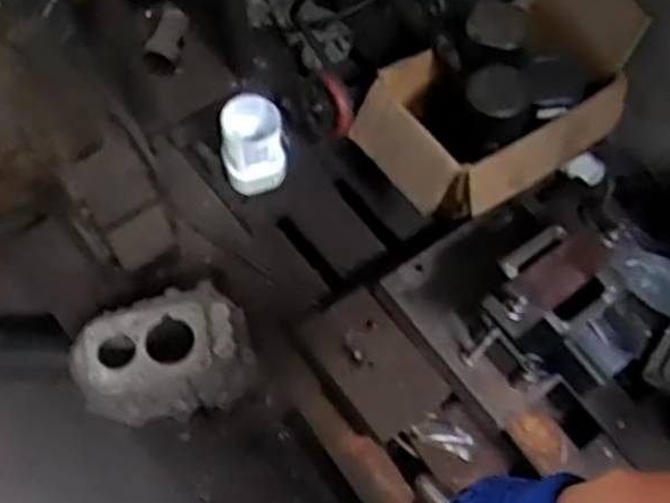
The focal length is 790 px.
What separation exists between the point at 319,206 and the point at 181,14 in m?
0.473

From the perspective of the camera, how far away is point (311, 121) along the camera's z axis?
1.451 metres

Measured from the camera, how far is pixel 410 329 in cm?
130.8

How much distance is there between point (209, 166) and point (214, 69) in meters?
0.244

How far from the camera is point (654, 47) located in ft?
4.172

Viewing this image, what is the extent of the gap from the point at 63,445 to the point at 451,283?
0.726 m

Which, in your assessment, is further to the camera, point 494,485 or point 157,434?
point 157,434

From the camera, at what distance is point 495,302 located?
43.63 inches

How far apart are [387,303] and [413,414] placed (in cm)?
19.1

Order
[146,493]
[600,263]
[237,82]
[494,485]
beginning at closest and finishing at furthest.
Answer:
[494,485], [600,263], [146,493], [237,82]

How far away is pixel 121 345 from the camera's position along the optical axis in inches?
48.70

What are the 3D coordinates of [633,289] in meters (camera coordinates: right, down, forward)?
(0.504, 0.065, 1.315)

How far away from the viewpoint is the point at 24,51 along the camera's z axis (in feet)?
4.596

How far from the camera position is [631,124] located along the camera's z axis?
4.549 ft

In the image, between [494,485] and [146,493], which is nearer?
[494,485]

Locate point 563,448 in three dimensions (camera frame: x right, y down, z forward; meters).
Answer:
(0.377, 0.325, 1.279)

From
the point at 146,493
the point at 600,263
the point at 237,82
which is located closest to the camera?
the point at 600,263

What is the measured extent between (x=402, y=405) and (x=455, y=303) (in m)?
0.194

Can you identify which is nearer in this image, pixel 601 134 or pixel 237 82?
pixel 601 134

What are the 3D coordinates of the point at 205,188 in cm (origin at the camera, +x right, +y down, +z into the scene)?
(-24.0, -11.7, 147.4)

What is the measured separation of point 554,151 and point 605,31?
0.213 metres

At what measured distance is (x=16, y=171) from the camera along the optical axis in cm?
145.6

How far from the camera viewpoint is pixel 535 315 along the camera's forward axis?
111.1cm
